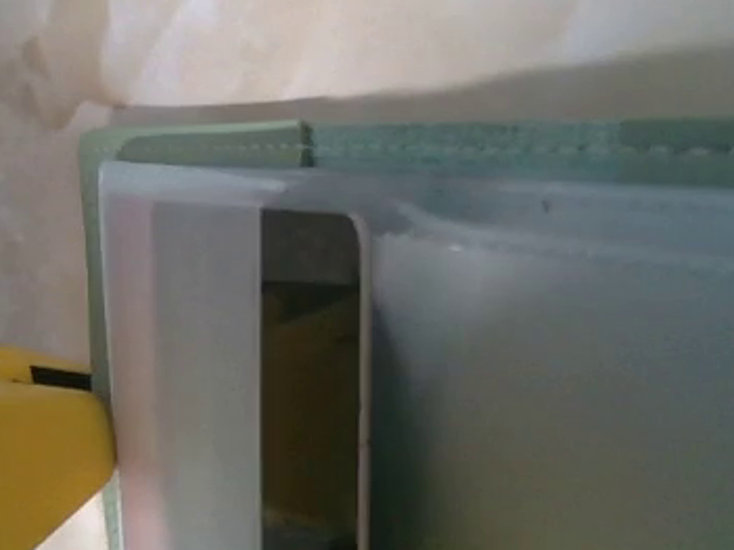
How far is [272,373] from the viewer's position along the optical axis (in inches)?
3.31

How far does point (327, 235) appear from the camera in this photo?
0.08 meters

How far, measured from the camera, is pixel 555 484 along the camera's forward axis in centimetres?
8.0

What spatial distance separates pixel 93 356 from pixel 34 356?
0.070ft

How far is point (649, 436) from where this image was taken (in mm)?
73

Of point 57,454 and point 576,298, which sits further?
point 57,454

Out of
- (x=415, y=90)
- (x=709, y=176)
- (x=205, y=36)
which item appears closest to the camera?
(x=709, y=176)

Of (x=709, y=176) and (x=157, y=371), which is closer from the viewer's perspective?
(x=709, y=176)

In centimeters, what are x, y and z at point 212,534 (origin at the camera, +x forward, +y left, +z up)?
(11.9, 2.3, -3.8)

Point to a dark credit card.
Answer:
(312, 482)

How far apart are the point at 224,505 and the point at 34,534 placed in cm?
3.2

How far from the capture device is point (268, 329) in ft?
0.28

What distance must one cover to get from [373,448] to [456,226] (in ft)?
0.09

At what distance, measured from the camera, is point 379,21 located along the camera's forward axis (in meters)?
0.10

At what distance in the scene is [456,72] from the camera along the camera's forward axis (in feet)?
0.29

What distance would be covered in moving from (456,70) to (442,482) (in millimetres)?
44

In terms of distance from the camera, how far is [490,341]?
3.29 inches

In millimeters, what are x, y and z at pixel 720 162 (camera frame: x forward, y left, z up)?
(71, -29, 9)
